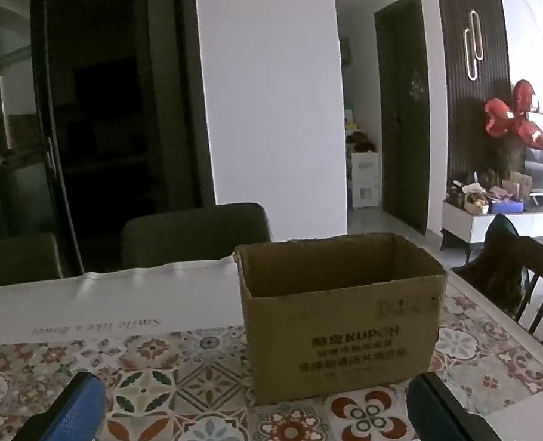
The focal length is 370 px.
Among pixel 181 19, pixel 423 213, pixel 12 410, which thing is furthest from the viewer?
pixel 423 213

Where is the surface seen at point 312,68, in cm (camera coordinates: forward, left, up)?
(148.3, -17.8, 65.6)

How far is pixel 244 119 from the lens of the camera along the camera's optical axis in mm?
1498

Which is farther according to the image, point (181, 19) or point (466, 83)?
point (466, 83)

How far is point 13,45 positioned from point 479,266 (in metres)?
2.056

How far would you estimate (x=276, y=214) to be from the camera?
1.640m

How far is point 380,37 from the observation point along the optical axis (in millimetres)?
3184

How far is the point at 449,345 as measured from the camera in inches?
18.64

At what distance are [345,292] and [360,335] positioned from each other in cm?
5.9

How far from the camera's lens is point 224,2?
1.340 m

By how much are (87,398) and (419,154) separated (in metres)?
3.216

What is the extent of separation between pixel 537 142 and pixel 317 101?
184.0cm

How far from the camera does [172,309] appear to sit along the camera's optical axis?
0.631m

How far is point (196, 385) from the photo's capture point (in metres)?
0.435

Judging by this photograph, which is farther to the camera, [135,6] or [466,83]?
[466,83]

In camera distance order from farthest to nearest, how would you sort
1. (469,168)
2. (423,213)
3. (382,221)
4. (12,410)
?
(382,221)
(423,213)
(469,168)
(12,410)

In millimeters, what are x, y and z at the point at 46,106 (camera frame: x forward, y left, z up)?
(1424, 1026, 568)

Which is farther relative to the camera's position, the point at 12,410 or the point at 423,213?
the point at 423,213

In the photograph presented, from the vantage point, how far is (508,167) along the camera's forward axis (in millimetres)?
2417

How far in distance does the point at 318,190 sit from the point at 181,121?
0.687 meters

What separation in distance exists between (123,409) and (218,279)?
380 mm

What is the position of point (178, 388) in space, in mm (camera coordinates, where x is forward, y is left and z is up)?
(428, 120, -216)

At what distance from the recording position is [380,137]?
3.639 meters
